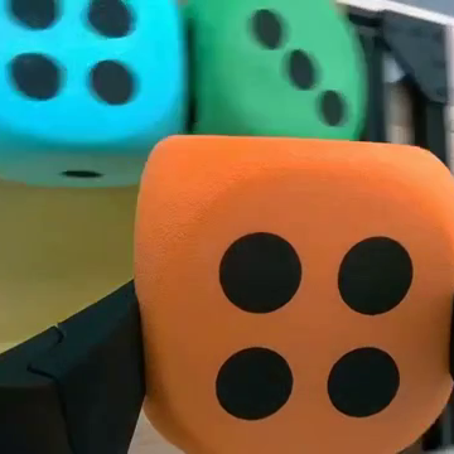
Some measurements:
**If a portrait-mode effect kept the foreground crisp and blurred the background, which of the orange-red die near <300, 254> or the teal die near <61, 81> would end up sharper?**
the orange-red die

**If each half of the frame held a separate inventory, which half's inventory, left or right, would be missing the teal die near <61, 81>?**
right

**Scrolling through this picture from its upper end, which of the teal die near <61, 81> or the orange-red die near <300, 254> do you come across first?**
the teal die

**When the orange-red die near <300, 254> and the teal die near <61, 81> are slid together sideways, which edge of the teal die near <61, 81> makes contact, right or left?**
right

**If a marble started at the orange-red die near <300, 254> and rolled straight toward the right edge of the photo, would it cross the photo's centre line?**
no

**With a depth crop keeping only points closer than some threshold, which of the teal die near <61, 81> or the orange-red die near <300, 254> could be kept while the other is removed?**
the orange-red die

